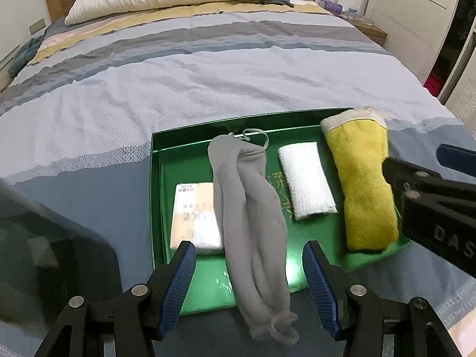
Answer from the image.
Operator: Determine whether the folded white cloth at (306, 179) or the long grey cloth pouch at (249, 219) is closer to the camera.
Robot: The long grey cloth pouch is nearer the lens.
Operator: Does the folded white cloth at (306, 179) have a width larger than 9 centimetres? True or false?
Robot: false
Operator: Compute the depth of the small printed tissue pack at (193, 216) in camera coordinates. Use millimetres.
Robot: The small printed tissue pack at (193, 216) sits about 213 millimetres away.
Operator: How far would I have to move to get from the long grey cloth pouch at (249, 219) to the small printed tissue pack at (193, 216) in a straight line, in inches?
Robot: It's about 2.2 inches.
